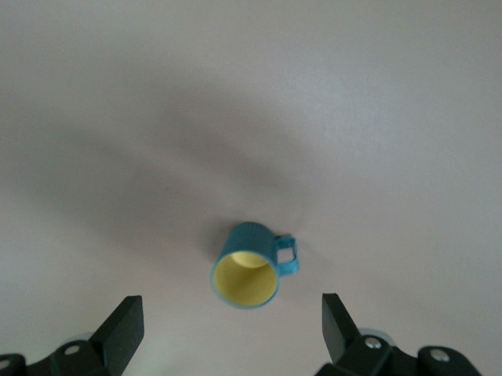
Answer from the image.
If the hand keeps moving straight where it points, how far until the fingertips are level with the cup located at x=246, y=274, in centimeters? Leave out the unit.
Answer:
27.2
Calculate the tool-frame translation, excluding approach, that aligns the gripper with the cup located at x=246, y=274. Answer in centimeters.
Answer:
right: 0.4, then down: 9.8
